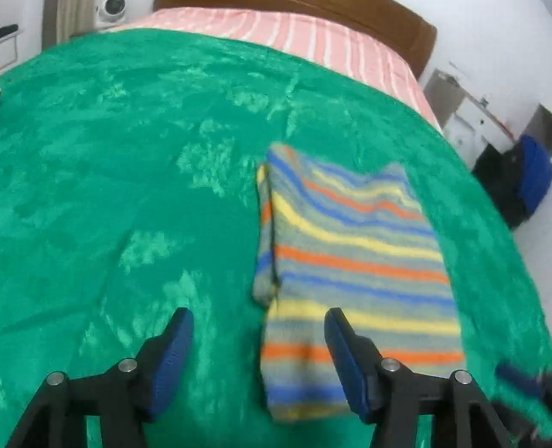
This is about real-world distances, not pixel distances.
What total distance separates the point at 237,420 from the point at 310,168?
0.766ft

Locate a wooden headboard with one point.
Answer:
[303,1]

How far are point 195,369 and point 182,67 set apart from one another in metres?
0.52

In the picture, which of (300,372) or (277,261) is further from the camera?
(277,261)

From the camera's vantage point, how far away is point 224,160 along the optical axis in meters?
0.26

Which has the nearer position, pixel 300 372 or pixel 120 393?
pixel 120 393

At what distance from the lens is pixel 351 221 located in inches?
9.12

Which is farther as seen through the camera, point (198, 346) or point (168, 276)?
point (168, 276)

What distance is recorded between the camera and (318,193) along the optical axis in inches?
9.50

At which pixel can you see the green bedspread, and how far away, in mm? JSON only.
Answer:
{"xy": [89, 201], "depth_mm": 170}

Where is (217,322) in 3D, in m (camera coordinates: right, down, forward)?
(-0.035, 0.058, 0.146)

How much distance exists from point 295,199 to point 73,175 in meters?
0.20

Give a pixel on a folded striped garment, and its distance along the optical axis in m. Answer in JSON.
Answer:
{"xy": [350, 261], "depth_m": 0.196}

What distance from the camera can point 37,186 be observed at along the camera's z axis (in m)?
0.16

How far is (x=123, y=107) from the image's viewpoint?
0.28m

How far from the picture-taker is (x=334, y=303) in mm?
165

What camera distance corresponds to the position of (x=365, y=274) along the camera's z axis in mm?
192

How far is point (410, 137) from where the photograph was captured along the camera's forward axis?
0.57m

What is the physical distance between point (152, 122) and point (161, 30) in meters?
0.80

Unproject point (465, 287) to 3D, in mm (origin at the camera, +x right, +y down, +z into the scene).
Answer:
(234, 71, 256)

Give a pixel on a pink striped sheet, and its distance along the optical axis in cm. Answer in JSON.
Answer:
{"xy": [303, 44], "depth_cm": 107.5}
